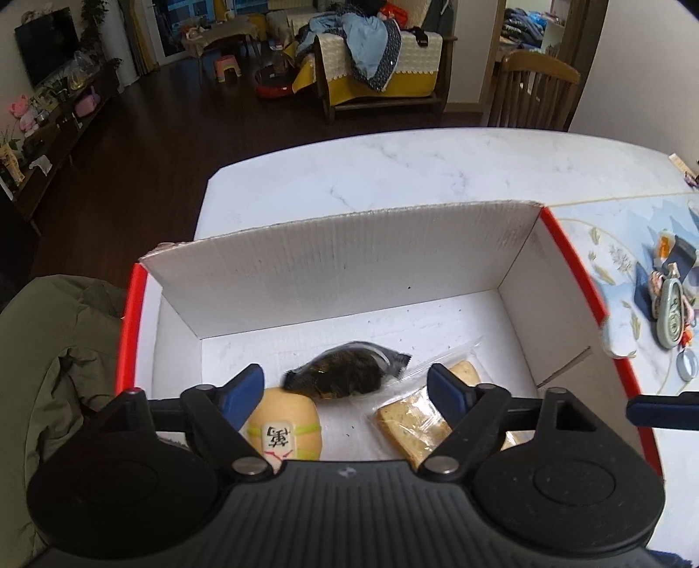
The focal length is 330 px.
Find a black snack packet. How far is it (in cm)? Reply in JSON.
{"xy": [349, 372], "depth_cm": 19.6}
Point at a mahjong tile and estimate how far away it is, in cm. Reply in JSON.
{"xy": [286, 426], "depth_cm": 17.9}
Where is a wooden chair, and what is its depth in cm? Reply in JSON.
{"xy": [532, 91], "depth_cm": 91.9}
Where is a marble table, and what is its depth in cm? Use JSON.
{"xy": [393, 166], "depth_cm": 38.8}
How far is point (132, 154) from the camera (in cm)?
176.3
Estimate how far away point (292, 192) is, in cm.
36.1
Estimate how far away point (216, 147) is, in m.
1.697
